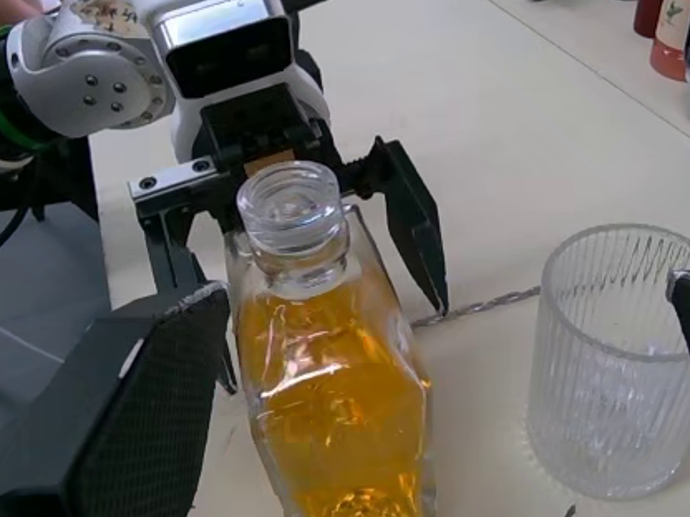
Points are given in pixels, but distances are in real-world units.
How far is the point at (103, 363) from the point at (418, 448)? That's roughly 15.0cm.
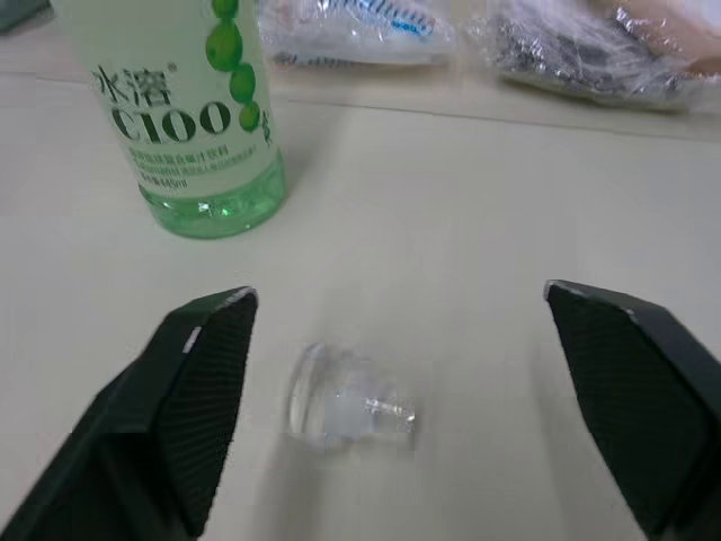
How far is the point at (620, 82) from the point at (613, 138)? That's roughly 3.0cm.
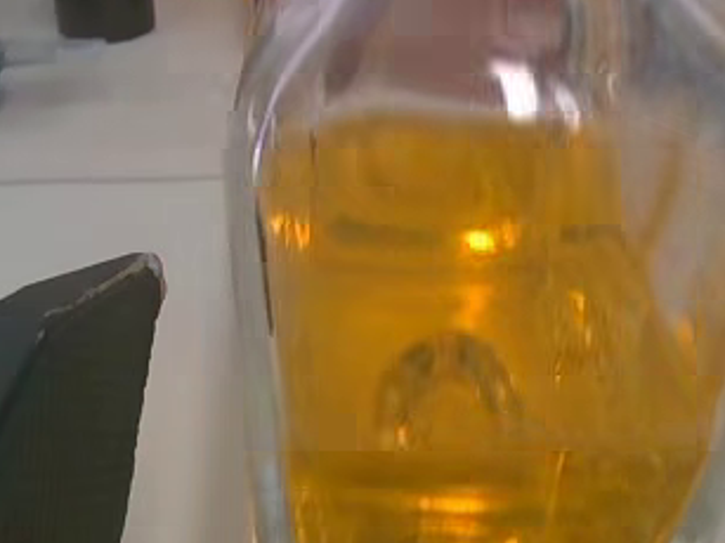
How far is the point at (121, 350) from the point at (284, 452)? That's roughly 2.3cm.
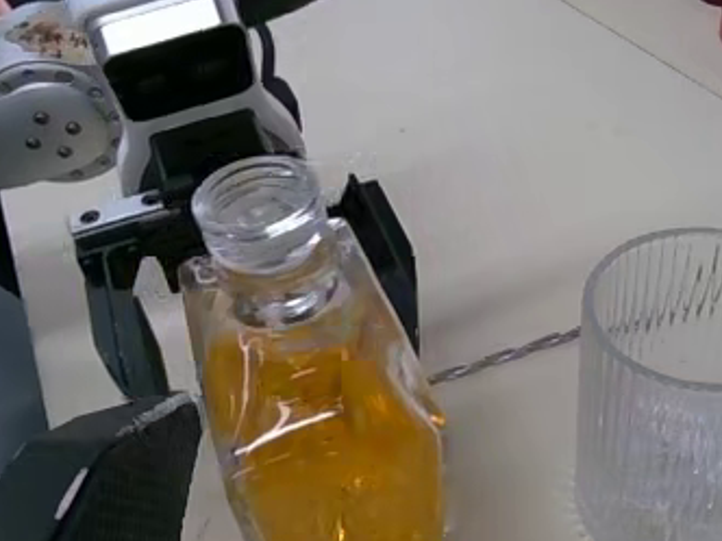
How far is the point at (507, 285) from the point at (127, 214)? That's roughly 18.4cm.
